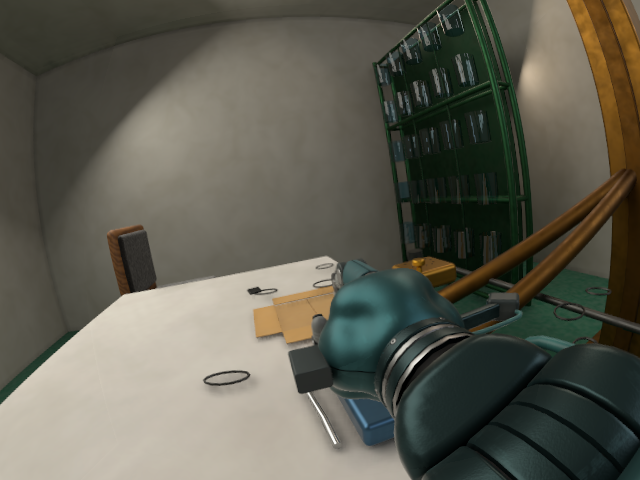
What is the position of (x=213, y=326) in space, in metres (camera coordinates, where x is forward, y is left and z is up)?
(0.665, 0.254, -0.206)

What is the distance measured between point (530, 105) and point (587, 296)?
74.21 inches

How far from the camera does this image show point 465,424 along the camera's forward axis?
0.283ft

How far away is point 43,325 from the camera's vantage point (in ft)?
6.830

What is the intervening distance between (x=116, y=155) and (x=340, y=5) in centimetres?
290.2

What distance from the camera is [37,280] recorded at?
2141mm

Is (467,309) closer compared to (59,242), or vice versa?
(467,309)

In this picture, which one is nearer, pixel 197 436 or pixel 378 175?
pixel 197 436

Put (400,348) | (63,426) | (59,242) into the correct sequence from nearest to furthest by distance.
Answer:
(400,348), (63,426), (59,242)

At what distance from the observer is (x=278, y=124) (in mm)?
2894

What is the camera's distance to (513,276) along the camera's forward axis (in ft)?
5.676

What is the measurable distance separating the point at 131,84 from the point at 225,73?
1.043 metres

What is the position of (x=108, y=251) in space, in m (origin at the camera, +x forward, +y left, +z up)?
(2.591, 2.204, -0.120)

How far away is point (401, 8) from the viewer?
2724 millimetres

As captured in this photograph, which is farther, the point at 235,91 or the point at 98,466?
the point at 235,91

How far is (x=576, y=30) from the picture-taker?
1437 mm

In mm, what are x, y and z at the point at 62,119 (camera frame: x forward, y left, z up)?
(2259, 2843, 1330)

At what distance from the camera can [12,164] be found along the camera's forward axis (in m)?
1.823

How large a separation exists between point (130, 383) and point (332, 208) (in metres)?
2.817

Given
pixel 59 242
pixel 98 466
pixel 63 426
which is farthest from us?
pixel 59 242

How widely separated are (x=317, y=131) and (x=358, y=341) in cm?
308.2

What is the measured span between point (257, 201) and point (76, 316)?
2504mm

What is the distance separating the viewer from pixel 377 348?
0.150 m
